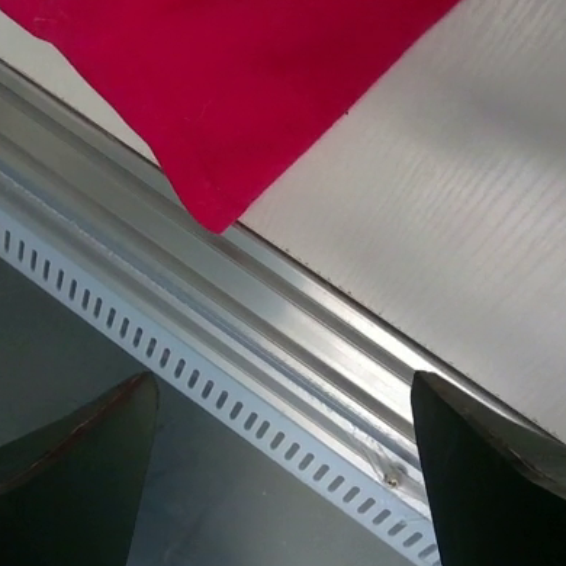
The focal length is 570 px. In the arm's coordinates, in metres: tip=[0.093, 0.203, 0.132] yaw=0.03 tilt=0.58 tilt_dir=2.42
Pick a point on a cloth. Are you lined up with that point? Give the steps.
Cloth: at (230, 61)
Going straight down, the gripper lands at: (407, 232)
Offset right in the image ≈ -0.078 m
Offset up in the image ≈ 0.068 m
Image right, in the arm's axes = (cos(yaw), sin(yaw)) = (cos(0.03), sin(0.03)) = (1.000, 0.030)
Image up, in the arm's axes = (-sin(yaw), cos(yaw)) = (-0.030, 1.000)
Move = offset right · image right + offset up · image up = -0.078 · (1.000, 0.030) + 0.068 · (-0.030, 1.000) = (-0.080, 0.066) m
Target = tip + move = (0.093, 0.203) + (-0.080, 0.066) = (0.013, 0.269) m
Distance to move = √((-0.080)² + 0.066²) = 0.104 m
Lined up (within 0.02 m)? 0.104 ≥ 0.02, so no
